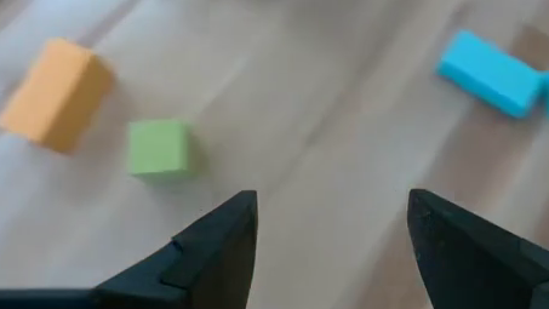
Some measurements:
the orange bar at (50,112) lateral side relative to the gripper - Left
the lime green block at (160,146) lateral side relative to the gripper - Left
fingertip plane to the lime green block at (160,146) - 4.1 inches
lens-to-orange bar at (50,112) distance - 8.6 inches
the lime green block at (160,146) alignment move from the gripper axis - Left: 3.5 inches / down: 0.8 inches
